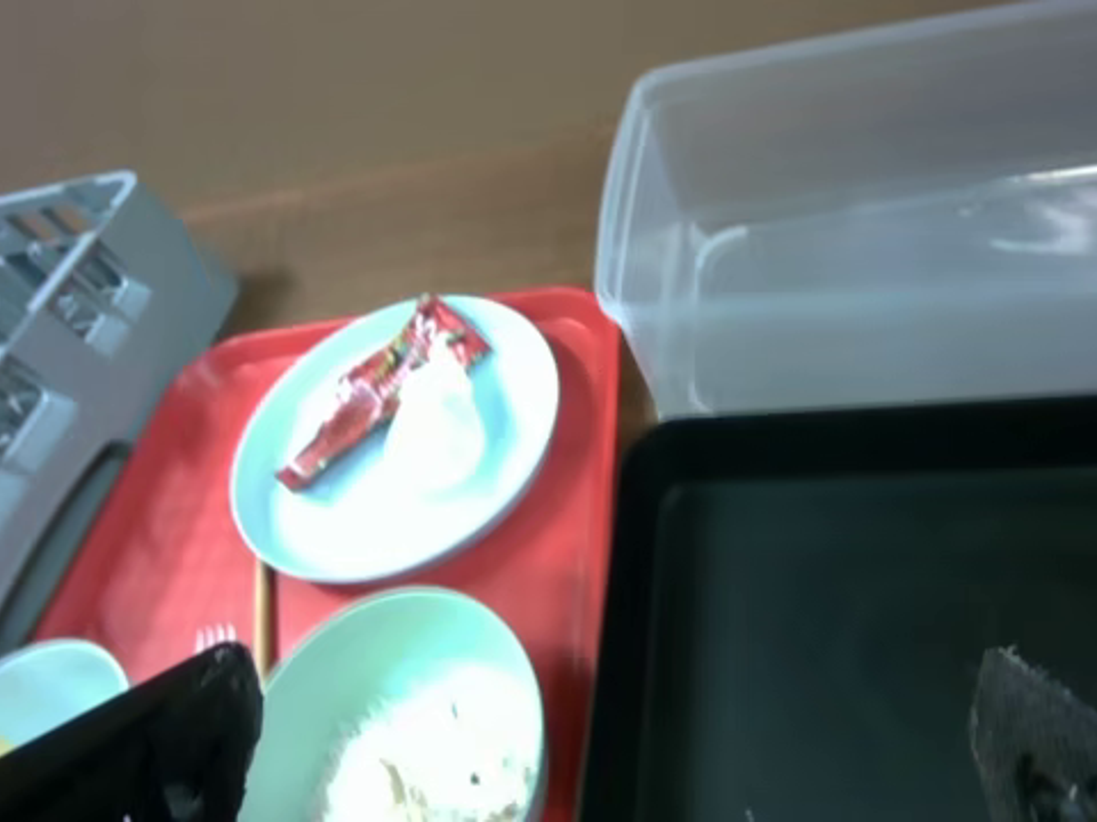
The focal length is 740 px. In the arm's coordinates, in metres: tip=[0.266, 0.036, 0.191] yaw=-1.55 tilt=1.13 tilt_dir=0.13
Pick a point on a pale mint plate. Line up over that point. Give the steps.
Pale mint plate: pixel (359, 528)
Spot straight below the gripper: below the picture
Offset right in the picture ≈ -0.180 m
Offset up in the picture ≈ 0.158 m
Picture right, in the arm's axes = (cos(yaw), sin(yaw)) = (cos(-1.55), sin(-1.55)) = (0.021, -1.000)
Picture up, in the arm's axes = (-sin(yaw), cos(yaw)) = (1.000, 0.021)
Move = offset right × picture right + offset up × picture up = -0.180 × (0.021, -1.000) + 0.158 × (1.000, 0.021) = (0.154, 0.183) m
Goal = tip + move = (0.266, 0.036) + (0.154, 0.183) = (0.420, 0.219) m
Distance to move = √(0.154² + 0.183²) = 0.239 m
Lined up to begin with (within 0.02 m)? 0.239 ≥ 0.02, so no
